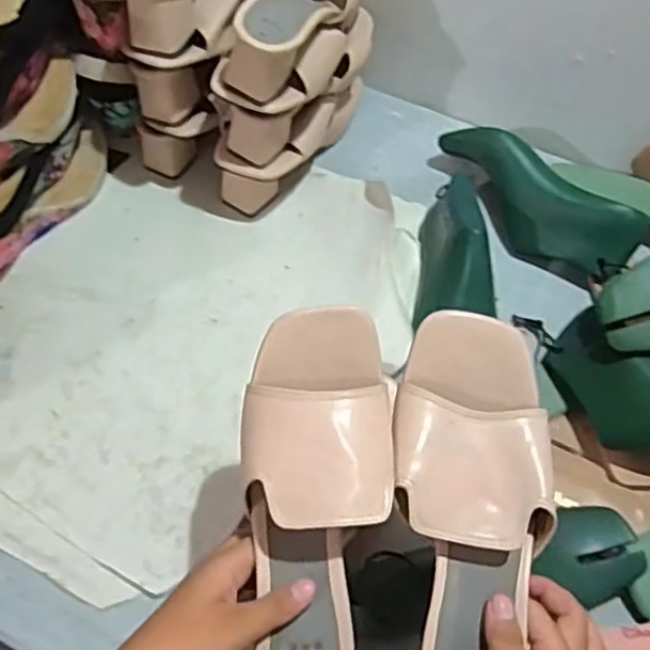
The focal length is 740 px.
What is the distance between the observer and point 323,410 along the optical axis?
1.466ft

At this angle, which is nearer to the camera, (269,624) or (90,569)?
(269,624)

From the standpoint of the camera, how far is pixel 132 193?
0.793 meters

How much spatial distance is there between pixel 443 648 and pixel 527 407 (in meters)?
0.148

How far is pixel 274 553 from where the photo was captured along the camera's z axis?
1.444ft

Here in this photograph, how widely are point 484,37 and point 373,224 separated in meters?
0.231

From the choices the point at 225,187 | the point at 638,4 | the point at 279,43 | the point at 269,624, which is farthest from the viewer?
the point at 225,187

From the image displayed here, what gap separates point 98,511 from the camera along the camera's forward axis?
616mm

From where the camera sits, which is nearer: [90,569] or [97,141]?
[90,569]

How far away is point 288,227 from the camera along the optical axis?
0.763 meters

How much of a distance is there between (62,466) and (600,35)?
62.8 centimetres

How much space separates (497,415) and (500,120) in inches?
18.93

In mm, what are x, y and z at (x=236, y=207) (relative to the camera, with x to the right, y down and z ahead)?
(-93, -123, 766)

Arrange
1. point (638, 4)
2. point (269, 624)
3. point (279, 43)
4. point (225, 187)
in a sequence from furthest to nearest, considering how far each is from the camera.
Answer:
point (225, 187)
point (638, 4)
point (279, 43)
point (269, 624)

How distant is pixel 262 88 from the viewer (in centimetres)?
62.1

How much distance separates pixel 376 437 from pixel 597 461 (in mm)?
299

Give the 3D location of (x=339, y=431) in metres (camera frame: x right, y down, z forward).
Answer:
(0.008, 0.064, 0.442)

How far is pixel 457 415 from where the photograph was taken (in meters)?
0.449

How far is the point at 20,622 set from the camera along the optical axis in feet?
1.847

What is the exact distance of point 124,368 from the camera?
686 mm

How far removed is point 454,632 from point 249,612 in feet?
0.383

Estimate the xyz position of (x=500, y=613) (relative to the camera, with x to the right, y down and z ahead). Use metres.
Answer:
(0.097, 0.161, 0.416)

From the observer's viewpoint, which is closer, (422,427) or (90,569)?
(422,427)
